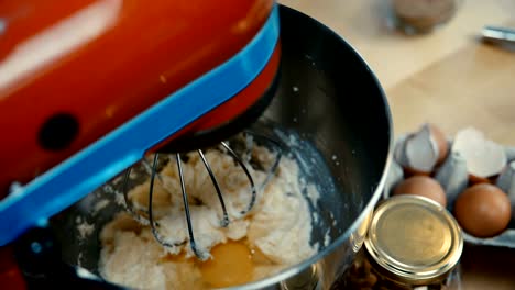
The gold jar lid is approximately 6.3 cm in width.
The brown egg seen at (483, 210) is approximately 4.0 cm in width.
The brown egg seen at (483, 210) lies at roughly 68.1 cm from the camera.
